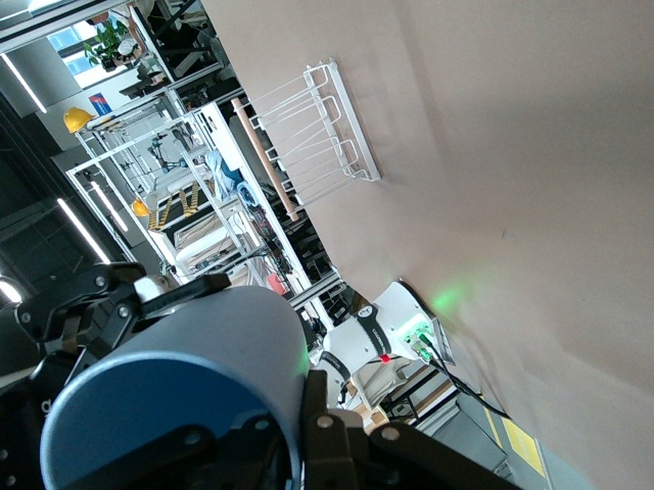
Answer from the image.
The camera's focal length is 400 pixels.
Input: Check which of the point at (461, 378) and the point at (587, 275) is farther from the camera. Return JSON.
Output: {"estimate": "point at (461, 378)"}
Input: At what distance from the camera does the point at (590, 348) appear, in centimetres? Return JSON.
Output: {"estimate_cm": 48.9}
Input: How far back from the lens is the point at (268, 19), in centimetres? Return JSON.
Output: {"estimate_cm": 85.6}
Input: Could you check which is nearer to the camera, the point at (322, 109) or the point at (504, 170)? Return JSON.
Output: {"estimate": "point at (504, 170)"}
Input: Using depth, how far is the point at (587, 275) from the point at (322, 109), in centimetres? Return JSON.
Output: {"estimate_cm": 58.9}
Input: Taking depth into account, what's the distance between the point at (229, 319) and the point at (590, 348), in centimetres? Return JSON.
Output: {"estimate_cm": 51.6}
